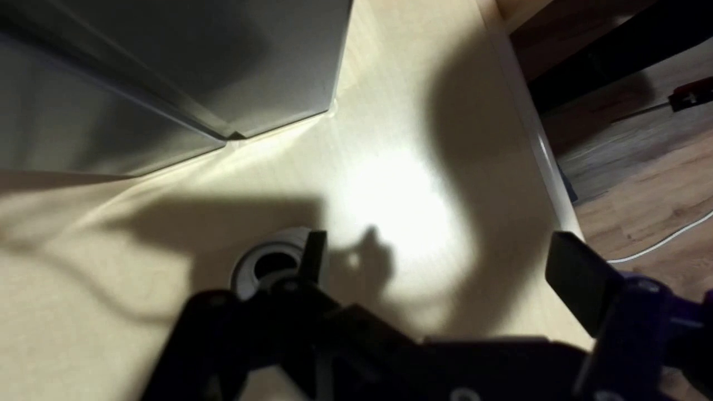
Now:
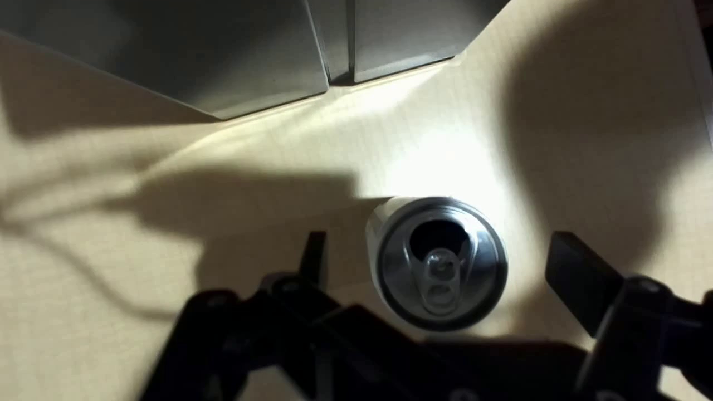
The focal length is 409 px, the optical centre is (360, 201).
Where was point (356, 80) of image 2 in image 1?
[247, 136]
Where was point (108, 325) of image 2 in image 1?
[51, 357]
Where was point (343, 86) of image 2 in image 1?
[239, 139]
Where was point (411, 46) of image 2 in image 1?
[276, 113]
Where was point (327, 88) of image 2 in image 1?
[225, 143]
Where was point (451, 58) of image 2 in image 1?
[326, 111]
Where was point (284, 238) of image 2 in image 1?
[199, 269]
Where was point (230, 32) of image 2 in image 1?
[107, 135]
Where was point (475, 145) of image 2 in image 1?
[352, 179]
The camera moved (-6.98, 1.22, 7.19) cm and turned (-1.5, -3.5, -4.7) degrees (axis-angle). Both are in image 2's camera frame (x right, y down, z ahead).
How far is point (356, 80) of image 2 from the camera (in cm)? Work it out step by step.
Same point in image 1: (247, 136)
Lens distortion: small
Without the rotation = (247, 136) rotated by (1.5, 3.5, 4.7) degrees = (279, 118)
Disparity in x = 279 - 356 = -77 px
Pixels from centre = 279 - 360 = -81 px
Depth = (focal length * move right - pixels from centre * move ahead) / disparity = (409 * (-6.98) - (-81) * 7.19) / (-77) = (-2854.82 - (-582.39)) / (-77) = -2272.43 / (-77) = 29.5 cm
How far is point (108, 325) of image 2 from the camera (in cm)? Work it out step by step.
Same point in image 1: (51, 357)
Lens distortion: small
Without the rotation = (51, 357) rotated by (1.5, 3.5, 4.7) degrees = (80, 315)
Disparity in x = 80 - 108 = -28 px
Pixels from centre = 80 - 360 = -280 px
Depth = (focal length * move right - pixels from centre * move ahead) / disparity = (409 * (-6.98) - (-280) * 7.19) / (-28) = (-2854.82 - (-2013.2)) / (-28) = -841.62 / (-28) = 30.1 cm
